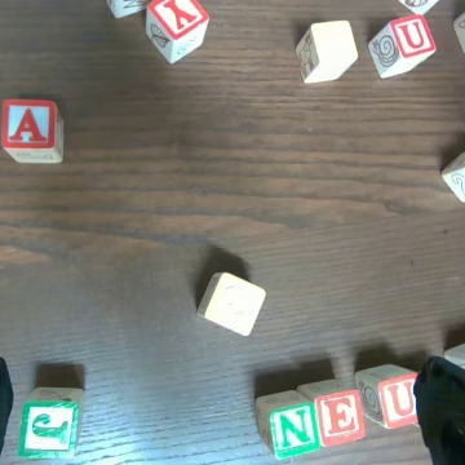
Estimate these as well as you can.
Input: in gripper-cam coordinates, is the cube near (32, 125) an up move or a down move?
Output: up
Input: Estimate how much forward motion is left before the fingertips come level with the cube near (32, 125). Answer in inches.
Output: 6.8 inches
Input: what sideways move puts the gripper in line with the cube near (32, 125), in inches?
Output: 4.0 inches left
